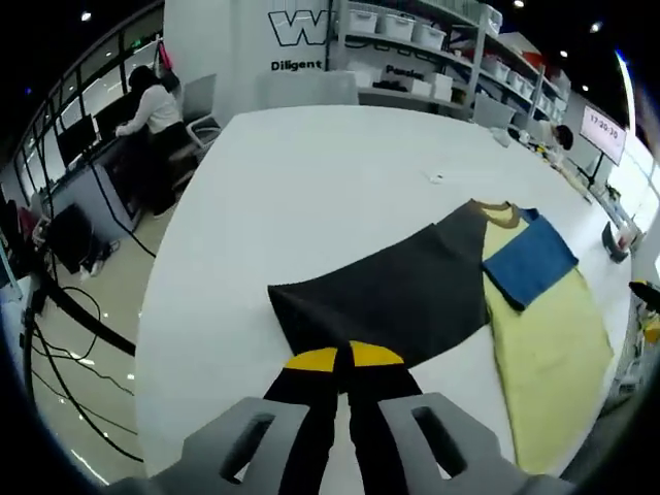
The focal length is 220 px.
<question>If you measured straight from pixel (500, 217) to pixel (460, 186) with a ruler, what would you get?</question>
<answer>Roughly 10 centimeters.</answer>
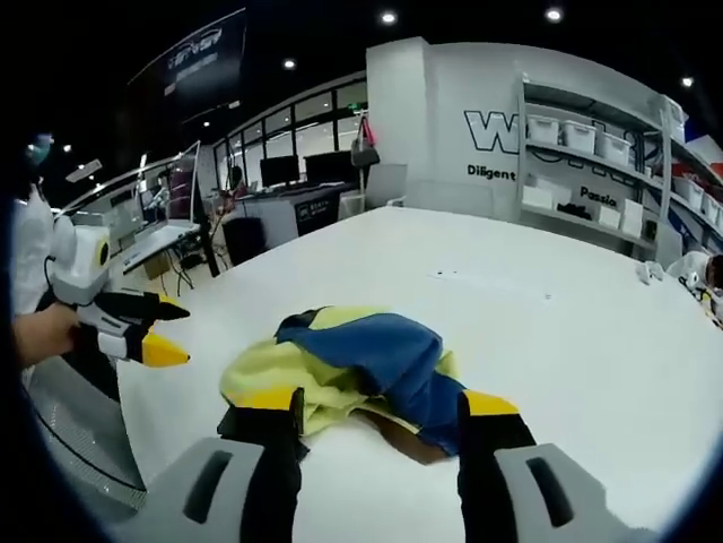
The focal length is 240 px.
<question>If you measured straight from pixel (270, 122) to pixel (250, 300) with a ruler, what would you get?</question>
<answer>Roughly 508 centimeters.</answer>
